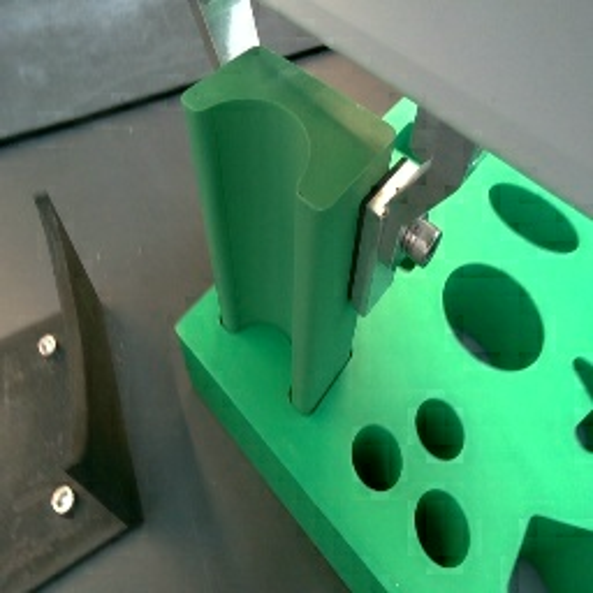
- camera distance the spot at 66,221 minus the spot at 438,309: 90 mm
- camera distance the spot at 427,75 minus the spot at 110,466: -88 mm
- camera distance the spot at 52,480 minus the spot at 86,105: -147 mm
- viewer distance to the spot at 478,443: 159 mm
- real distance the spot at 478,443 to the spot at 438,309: 55 mm
